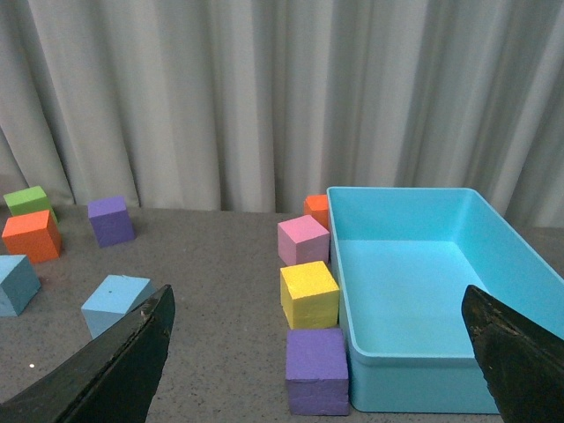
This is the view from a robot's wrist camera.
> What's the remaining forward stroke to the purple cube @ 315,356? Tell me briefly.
5.9 inches from the fingertips.
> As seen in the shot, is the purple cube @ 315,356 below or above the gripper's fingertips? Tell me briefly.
In the shot, the purple cube @ 315,356 is below the gripper's fingertips.
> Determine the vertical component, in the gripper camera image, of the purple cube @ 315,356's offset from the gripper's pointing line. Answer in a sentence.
Move 8.6 inches down.
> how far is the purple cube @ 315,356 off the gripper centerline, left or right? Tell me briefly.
About 0.9 inches right.
